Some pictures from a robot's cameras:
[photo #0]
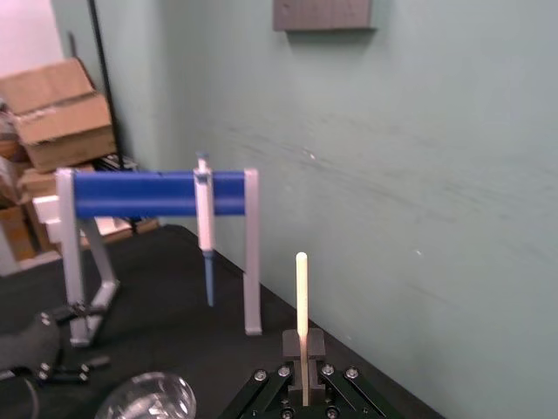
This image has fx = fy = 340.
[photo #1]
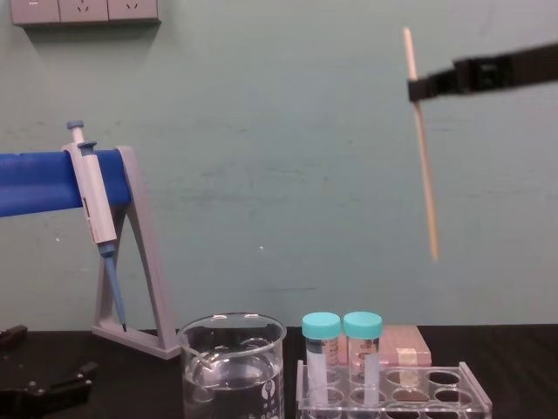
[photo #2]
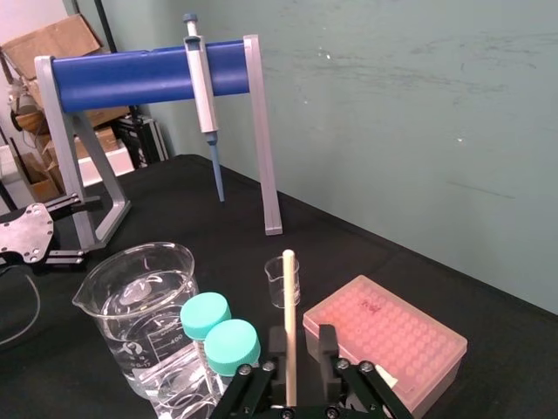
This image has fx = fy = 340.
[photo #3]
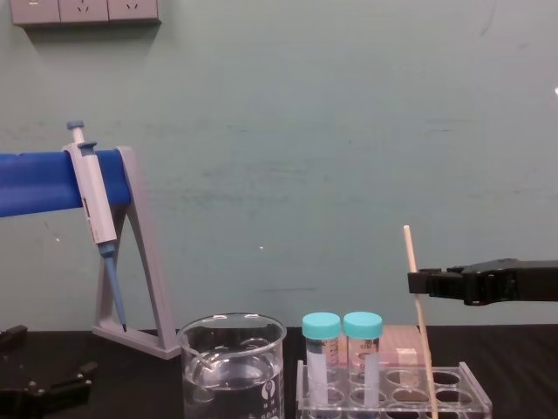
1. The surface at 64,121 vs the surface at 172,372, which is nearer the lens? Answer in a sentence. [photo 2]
I'd say the surface at 172,372.
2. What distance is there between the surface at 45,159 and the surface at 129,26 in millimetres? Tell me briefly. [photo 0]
About 720 millimetres, straight-line.
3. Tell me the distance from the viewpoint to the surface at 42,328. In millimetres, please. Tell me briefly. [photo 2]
About 407 millimetres.
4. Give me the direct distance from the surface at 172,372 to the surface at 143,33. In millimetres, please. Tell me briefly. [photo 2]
1547 millimetres or so.
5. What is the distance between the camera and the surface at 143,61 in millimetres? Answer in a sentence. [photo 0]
The depth is 1400 millimetres.
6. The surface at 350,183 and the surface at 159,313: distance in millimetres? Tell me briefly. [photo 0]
Somewhere around 503 millimetres.
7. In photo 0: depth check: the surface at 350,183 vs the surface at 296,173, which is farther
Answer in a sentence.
The surface at 296,173 sits farther back.
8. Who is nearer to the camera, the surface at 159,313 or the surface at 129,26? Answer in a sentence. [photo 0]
It looks like the surface at 159,313 is nearer.
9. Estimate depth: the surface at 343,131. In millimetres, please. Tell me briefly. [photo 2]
Somewhere near 833 millimetres.
